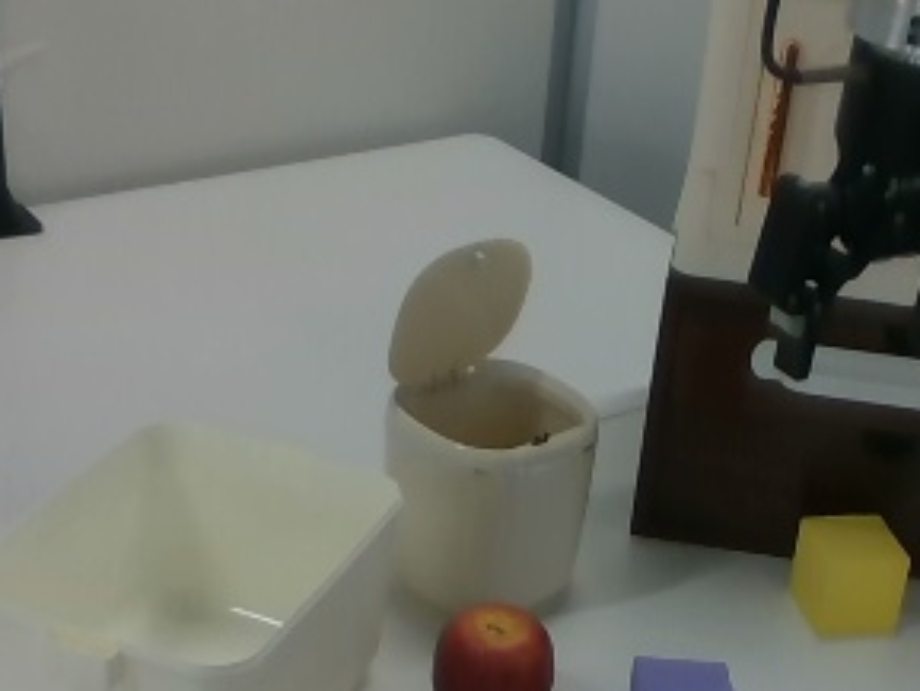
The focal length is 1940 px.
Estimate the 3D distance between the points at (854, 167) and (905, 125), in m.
0.03
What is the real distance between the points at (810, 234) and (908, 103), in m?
0.07
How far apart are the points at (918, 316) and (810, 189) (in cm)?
13.9
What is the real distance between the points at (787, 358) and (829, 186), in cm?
8.8
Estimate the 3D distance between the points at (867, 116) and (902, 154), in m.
0.03
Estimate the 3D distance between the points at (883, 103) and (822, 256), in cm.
8.3
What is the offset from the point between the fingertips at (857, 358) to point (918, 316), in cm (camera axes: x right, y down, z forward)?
3.5, -2.4, 1.7
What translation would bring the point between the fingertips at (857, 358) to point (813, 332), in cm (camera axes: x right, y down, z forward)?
-3.0, -0.7, -4.4
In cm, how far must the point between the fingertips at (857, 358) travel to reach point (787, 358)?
5.7
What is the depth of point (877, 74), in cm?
92.0
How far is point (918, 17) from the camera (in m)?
0.88
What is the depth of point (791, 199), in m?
0.93
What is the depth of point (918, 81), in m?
0.90
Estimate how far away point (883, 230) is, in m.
0.95
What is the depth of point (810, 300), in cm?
95.5
